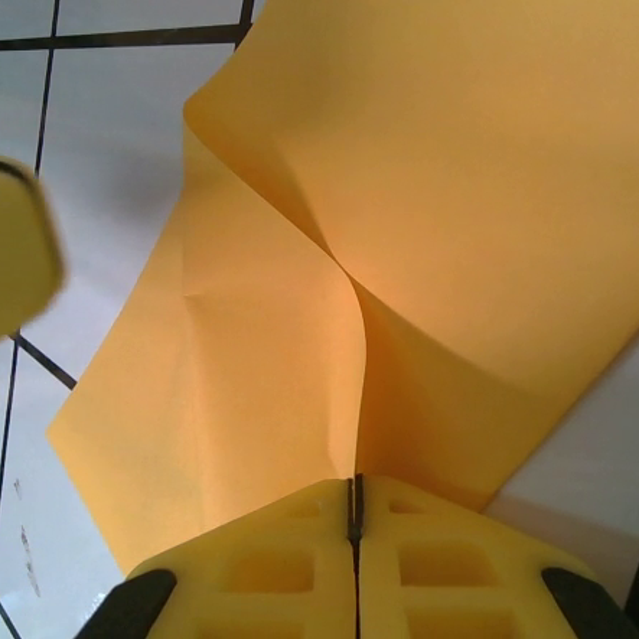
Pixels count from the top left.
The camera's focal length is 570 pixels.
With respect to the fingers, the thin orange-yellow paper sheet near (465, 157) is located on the right.
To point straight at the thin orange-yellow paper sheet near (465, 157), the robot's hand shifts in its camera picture up.
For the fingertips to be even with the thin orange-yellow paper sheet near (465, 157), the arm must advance 1.9 cm.
